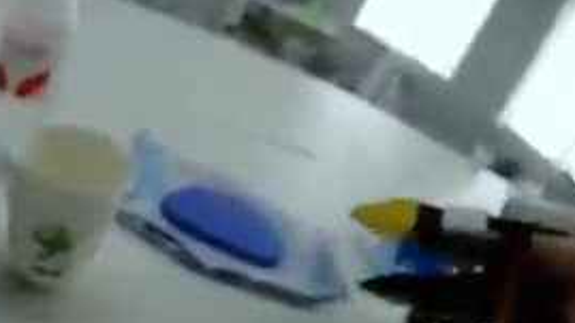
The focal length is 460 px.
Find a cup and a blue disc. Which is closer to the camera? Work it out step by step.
Cup: pixel (73, 174), depth ≈ 26.3 cm
Blue disc: pixel (219, 219), depth ≈ 38.5 cm
Depths: 26.3 < 38.5
Closer: cup
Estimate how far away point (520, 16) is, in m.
2.493
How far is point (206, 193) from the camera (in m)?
0.405
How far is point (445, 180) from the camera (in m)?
0.984
